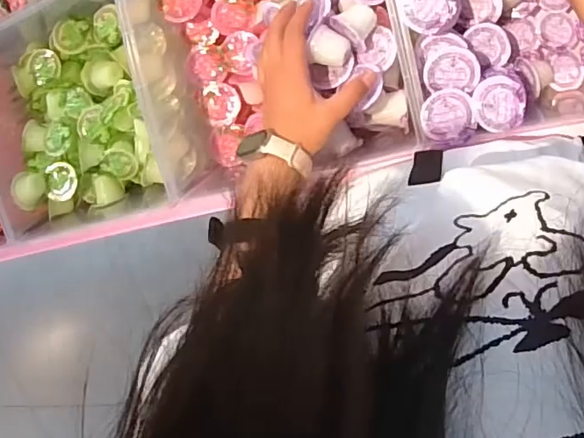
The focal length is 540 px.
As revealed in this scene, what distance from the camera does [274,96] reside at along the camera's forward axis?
0.47 metres

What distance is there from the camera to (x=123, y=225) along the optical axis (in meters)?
0.62

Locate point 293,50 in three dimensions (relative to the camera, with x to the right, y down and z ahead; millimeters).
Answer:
(-2, -145, 450)

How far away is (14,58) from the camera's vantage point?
0.62m

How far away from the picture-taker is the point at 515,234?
0.790ft

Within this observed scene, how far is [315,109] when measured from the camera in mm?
438

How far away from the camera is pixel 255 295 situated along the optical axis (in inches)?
8.52

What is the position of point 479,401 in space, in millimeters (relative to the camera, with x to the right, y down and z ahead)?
(66, 67, 180)

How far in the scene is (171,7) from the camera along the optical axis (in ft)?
1.72

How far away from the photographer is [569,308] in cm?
19.1

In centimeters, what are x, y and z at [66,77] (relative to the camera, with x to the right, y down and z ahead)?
(-28.5, -16.9, 61.1)

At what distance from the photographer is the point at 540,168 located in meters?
0.29
